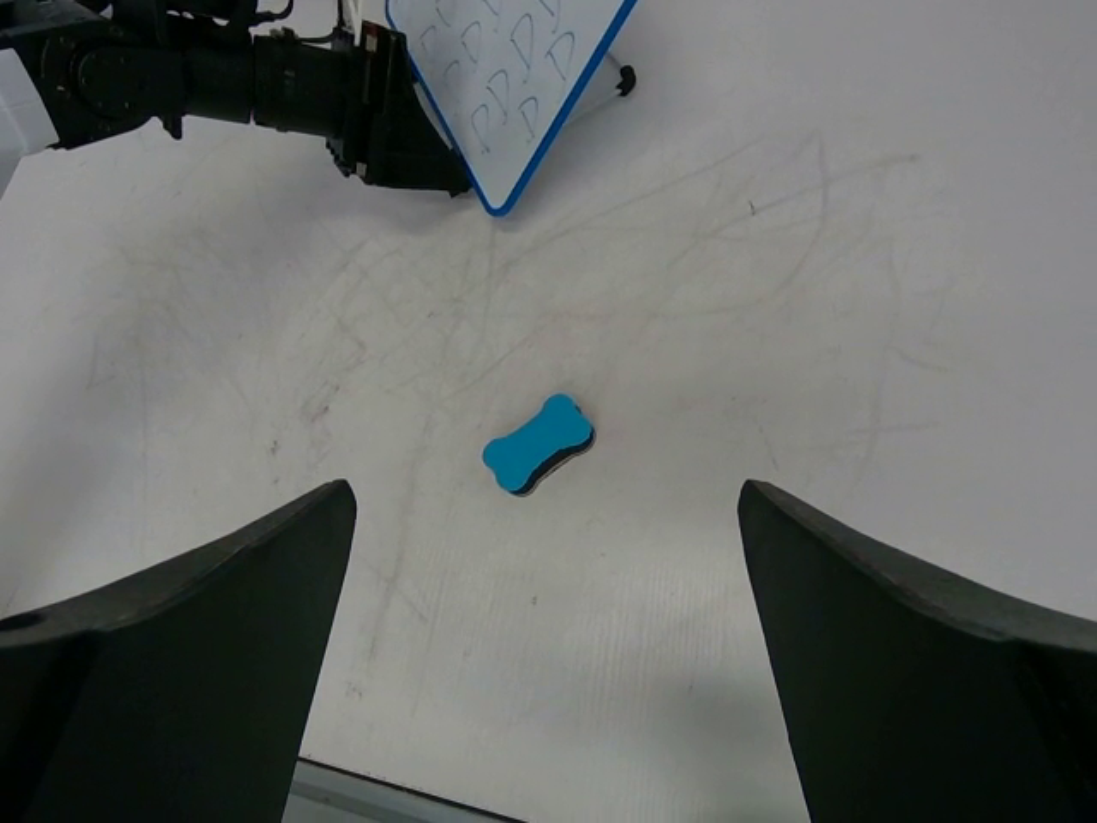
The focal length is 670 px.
<question>Length of the blue eraser?
A: 0.299 m
B: 0.070 m
C: 0.034 m
D: 0.145 m</question>
<answer>B</answer>
<question>Planning a pinch grasp on the blue eraser: how wide is it?
A: 0.072 m
B: 0.034 m</question>
<answer>B</answer>
<question>Find the distance between the whiteboard and the camera.
A: 0.073 m
B: 0.254 m
C: 0.476 m
D: 0.136 m</question>
<answer>C</answer>
